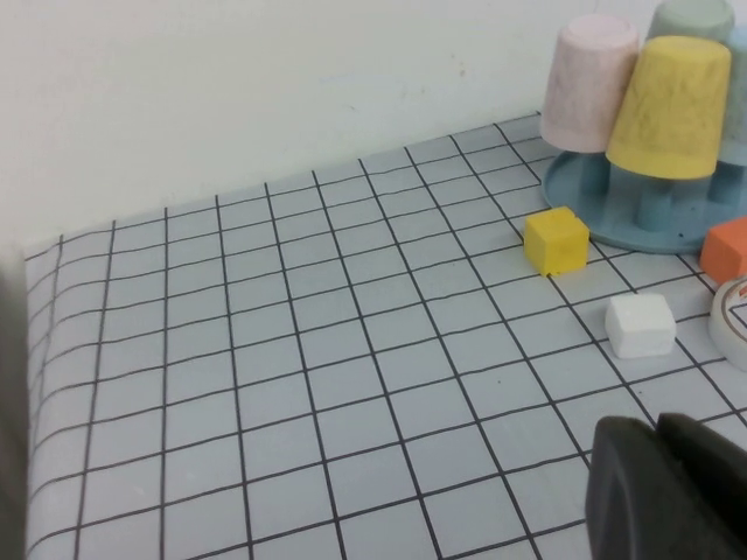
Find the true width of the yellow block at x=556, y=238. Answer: roughly 5.0 centimeters
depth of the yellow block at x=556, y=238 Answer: Looks like 52.4 centimeters.
